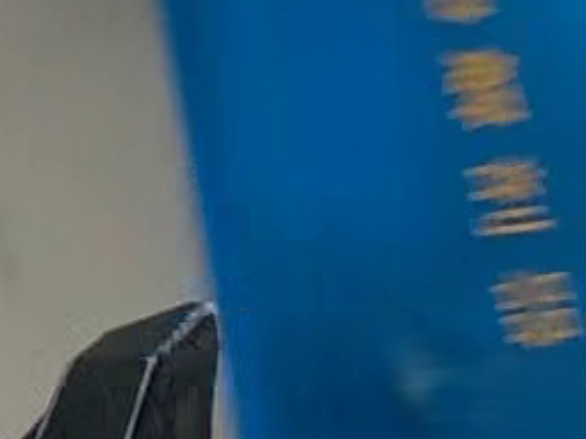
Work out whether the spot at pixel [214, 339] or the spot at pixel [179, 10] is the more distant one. the spot at pixel [179, 10]
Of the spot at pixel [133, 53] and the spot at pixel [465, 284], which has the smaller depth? the spot at pixel [465, 284]
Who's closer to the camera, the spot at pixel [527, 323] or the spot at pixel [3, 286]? the spot at pixel [527, 323]
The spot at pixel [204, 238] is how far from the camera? 132 millimetres
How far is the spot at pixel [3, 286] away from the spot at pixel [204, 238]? 30 millimetres
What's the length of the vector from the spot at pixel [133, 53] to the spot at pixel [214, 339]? 69 millimetres
